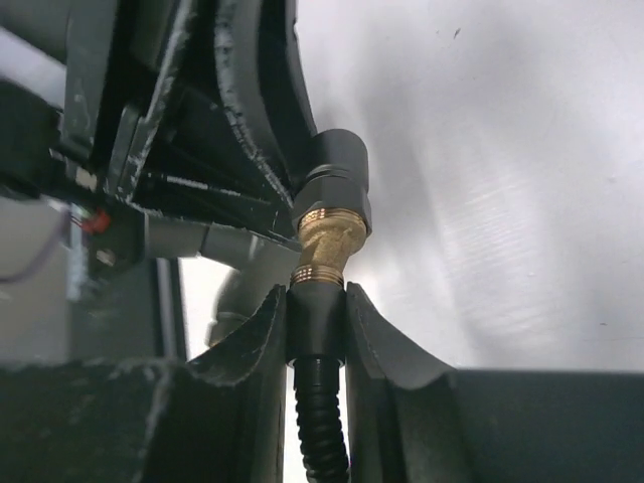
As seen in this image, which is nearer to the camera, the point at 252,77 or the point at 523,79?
the point at 252,77

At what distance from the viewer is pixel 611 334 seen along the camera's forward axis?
18.7 centimetres

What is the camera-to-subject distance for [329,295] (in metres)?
0.131

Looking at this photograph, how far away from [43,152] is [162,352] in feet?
0.658

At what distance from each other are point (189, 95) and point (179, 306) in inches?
10.04

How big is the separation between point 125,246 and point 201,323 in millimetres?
126

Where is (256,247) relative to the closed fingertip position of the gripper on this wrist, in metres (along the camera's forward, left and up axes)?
(0.061, 0.033, 0.016)

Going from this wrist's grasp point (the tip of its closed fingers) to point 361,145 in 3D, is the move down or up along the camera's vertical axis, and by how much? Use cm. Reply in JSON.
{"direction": "up", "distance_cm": 6.1}

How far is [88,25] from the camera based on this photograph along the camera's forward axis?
0.340ft

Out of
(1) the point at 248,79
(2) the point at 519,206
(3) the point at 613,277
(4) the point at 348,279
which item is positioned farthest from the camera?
(4) the point at 348,279

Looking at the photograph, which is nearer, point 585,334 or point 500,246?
point 585,334

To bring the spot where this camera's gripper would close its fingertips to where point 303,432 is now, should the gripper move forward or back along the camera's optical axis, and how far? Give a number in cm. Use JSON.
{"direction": "back", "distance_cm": 3.4}

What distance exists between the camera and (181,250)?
20.5 centimetres

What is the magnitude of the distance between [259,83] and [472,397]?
106 millimetres

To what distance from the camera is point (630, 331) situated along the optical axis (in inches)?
7.24

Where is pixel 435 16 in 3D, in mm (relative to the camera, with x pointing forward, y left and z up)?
(271, -80, 157)

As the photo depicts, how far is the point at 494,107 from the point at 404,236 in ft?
0.315

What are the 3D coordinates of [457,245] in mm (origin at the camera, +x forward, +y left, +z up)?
(233, -82, -1)

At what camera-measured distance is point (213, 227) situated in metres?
0.204

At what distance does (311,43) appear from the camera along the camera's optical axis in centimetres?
32.2

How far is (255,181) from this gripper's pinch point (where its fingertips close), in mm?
48

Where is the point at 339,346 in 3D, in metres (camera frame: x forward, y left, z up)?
(0.126, -0.006, -0.033)

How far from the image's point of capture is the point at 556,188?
212 millimetres

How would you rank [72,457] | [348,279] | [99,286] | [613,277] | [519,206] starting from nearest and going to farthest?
[72,457], [613,277], [519,206], [348,279], [99,286]

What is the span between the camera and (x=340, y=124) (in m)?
0.290

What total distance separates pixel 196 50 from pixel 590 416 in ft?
0.379

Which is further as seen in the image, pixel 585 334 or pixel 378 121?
pixel 378 121
